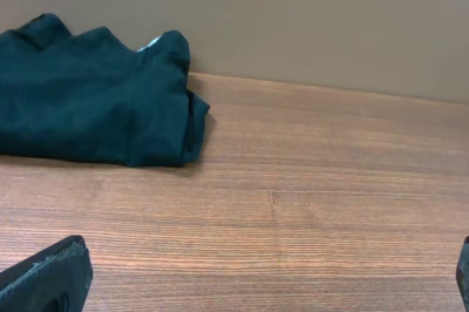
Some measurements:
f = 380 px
Q1. How far apart sideways are the gripper tips and the dark garment at <38, 92>, and in what direction, in mm? A rough figure will do. Just the number. Positive means right.
A1. -246

Q2. Is the dark garment at <38, 92> still farther away than 150 millimetres along the line the tool tip is pointing?
A2. Yes

